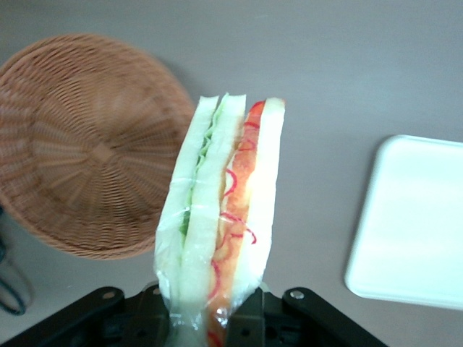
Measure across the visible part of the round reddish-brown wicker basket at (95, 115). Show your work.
True size: about 28.9 cm
Opposite edges: (50, 244), (112, 39)
Size in pixels = sqrt((112 - 50)^2 + (244 - 39)^2) = 214 px
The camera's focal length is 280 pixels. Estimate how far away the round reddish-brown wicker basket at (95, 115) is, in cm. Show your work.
Distance from the camera = focal length * true size / size in pixels = 280 * 28.9 / 214 = 37.8 cm
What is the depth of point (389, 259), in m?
0.45
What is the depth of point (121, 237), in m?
0.41
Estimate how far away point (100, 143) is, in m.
0.40
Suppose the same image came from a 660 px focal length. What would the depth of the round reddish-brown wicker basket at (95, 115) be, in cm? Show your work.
Distance from the camera = focal length * true size / size in pixels = 660 * 28.9 / 214 = 89.1 cm
